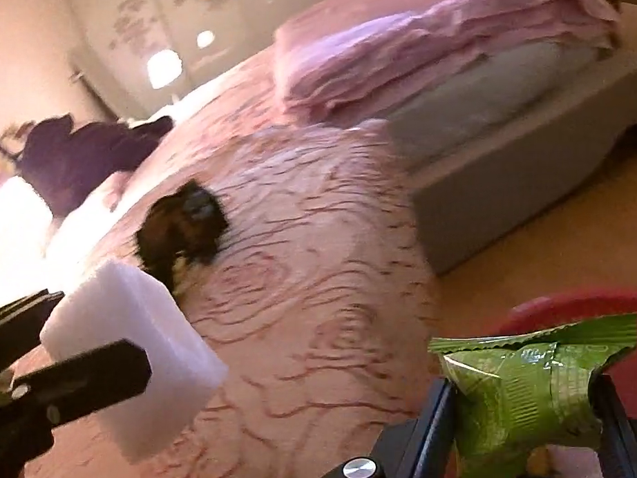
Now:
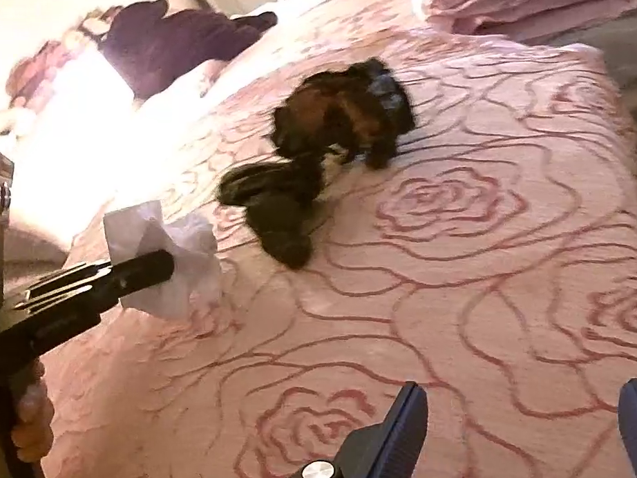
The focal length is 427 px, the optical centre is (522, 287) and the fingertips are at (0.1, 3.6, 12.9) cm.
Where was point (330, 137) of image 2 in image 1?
[175, 246]
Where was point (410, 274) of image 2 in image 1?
[218, 336]
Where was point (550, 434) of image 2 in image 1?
[283, 428]
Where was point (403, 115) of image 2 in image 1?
[215, 221]
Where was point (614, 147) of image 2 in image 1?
[364, 209]
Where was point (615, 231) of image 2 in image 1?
[341, 277]
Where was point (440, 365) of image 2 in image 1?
[229, 394]
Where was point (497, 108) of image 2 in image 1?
[288, 197]
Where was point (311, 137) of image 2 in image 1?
[161, 249]
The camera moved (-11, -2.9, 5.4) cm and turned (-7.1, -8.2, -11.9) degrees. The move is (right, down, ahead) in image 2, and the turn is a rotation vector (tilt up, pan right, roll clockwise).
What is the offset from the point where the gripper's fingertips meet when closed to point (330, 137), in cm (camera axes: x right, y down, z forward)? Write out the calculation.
Same point in image 1: (175, 246)
Lens distortion: too large to triangulate
Depth ≈ 23.4 cm
Right of the camera ≈ -12.0 cm
Down from the camera ≈ -9.3 cm
Offset = (right, down, depth) − fingertips = (-12.0, -9.3, 23.4) − (0.1, 3.6, 12.9) = (-12.1, -12.9, 10.5) cm
Between the fingers? no
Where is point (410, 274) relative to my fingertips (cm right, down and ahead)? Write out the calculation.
Same point in image 1: (218, 336)
Lens distortion: too large to triangulate
Depth ≈ 19.4 cm
Right of the camera = (x − centre x) × depth / focal length = (410 − 522) × 19.4 / 427 = -5.1 cm
Down from the camera = (y − centre y) × depth / focal length = (274 − 287) × 19.4 / 427 = -0.6 cm
Offset = (right, down, depth) − fingertips = (-5.1, -0.6, 19.4) − (0.1, 3.6, 12.9) = (-5.2, -4.2, 6.5) cm
Between the fingers? no
